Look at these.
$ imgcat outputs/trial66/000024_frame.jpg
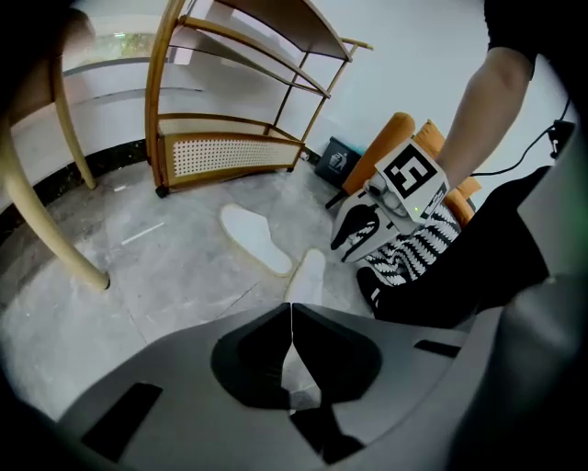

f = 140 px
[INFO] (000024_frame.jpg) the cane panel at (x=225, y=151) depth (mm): 378
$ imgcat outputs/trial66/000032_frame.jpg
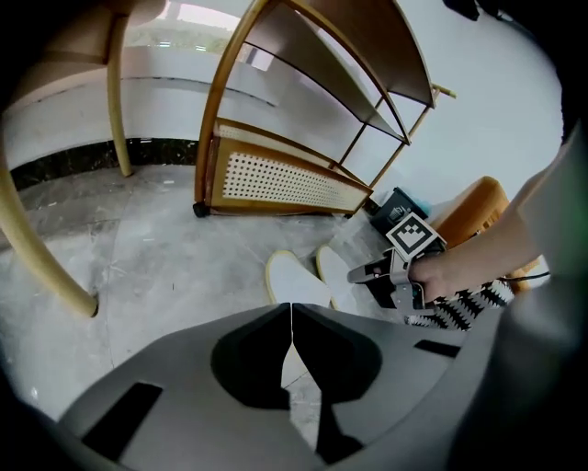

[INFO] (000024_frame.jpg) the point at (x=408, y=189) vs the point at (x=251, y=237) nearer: point at (x=408, y=189)
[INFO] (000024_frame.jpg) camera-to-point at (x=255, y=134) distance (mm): 413
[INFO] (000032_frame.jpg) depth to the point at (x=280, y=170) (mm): 298
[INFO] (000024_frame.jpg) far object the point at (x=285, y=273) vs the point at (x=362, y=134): point at (x=362, y=134)
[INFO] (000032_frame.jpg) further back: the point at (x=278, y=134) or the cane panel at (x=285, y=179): point at (x=278, y=134)
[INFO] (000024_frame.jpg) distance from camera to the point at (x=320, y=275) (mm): 400
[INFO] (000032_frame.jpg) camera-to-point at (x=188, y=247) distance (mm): 236
